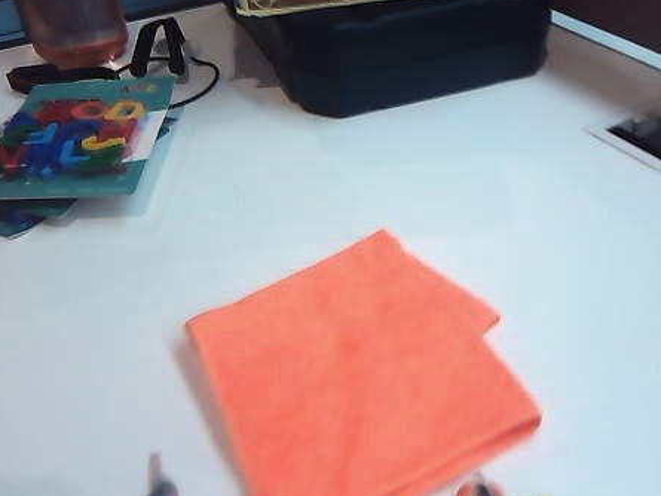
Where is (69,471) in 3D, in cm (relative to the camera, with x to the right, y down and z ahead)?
(-13.3, 11.4, 36.2)

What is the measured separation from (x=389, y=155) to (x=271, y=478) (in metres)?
0.328

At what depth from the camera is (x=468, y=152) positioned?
58.4 centimetres

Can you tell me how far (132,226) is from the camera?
0.524 m

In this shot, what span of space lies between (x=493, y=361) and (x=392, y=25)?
1.130 feet

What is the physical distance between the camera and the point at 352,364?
15.27 inches

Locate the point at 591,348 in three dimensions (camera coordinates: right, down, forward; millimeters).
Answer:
(158, 61, 401)

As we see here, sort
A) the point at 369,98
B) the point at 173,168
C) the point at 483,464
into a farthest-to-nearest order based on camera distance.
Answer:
the point at 369,98, the point at 173,168, the point at 483,464

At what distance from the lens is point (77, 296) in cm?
46.6

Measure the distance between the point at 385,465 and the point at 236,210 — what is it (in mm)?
260

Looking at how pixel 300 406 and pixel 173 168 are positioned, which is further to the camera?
pixel 173 168

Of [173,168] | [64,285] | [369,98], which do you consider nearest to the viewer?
[64,285]

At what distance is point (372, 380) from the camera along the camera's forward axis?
0.376m

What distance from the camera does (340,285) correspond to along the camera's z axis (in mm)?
443

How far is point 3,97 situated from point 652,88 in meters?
0.655

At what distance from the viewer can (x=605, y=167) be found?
55.3 cm

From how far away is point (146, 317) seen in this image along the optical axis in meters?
0.447

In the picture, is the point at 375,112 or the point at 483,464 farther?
the point at 375,112

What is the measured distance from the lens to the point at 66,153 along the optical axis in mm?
534

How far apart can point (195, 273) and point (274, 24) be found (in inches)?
11.09

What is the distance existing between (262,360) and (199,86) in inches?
15.73

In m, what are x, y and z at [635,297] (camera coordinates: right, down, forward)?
(0.200, 0.033, 0.431)

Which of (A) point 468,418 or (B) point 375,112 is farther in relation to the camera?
(B) point 375,112
